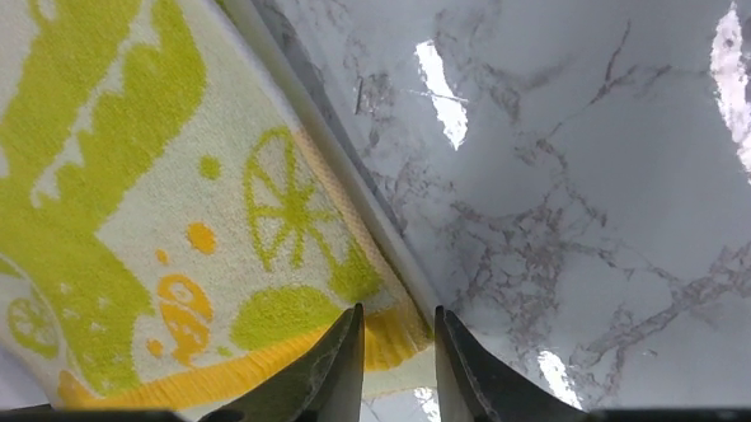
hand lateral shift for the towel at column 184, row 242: 7cm left
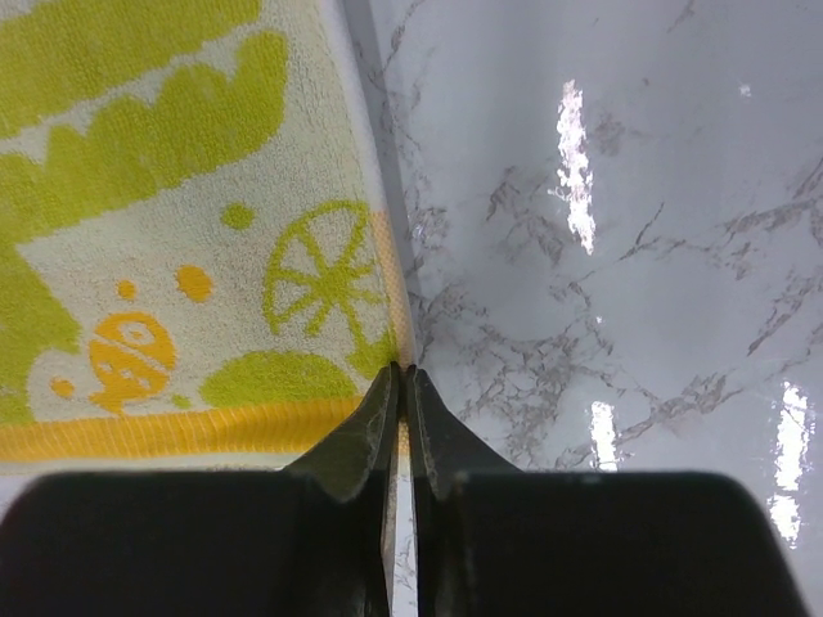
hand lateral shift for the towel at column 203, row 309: 6cm left
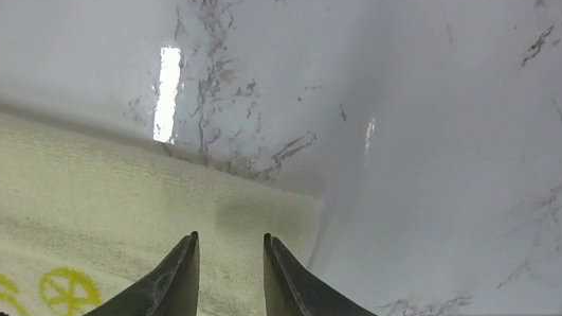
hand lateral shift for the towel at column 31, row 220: 10cm left
